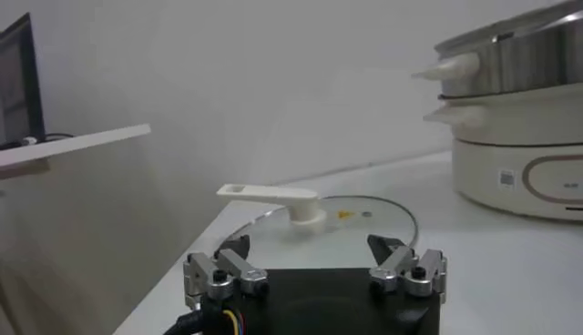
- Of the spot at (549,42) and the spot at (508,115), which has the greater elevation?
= spot at (549,42)
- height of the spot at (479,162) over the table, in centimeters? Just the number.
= 6.6
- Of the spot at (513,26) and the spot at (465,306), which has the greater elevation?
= spot at (513,26)
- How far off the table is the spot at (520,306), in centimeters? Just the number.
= 0.0
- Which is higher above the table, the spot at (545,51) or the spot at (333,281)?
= spot at (545,51)
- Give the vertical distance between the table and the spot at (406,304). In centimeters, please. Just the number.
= 10.9
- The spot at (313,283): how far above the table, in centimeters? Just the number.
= 11.6
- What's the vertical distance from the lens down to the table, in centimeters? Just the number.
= 19.8
